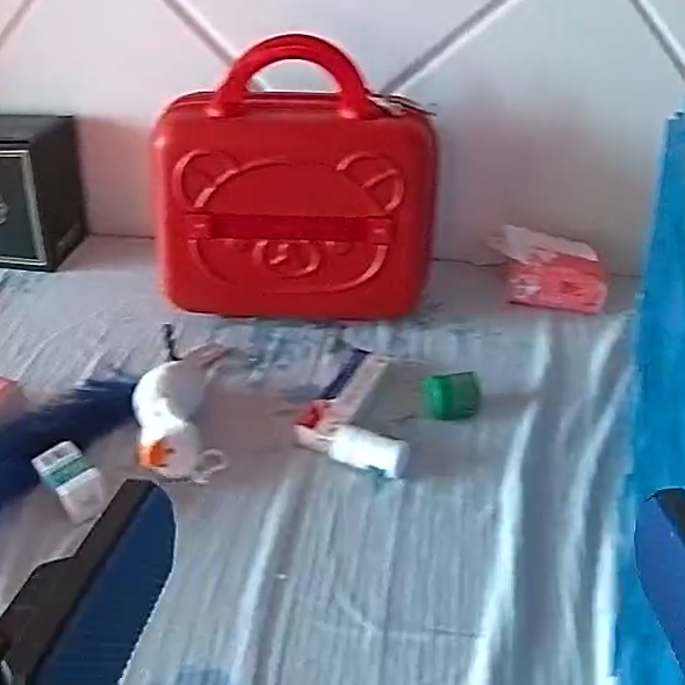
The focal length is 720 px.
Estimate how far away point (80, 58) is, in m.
0.826
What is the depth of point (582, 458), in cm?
62.4
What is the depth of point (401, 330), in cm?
78.6
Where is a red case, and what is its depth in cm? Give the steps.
Location: (294, 206)
Edge pixels: (294, 34), (294, 316)
Apparent span = 316 - 34 = 282 px
Actual span ≈ 29.4 cm
Distance from the camera = focal length × actual span / apparent span = 720 × 29.4 / 282 = 75.1 cm
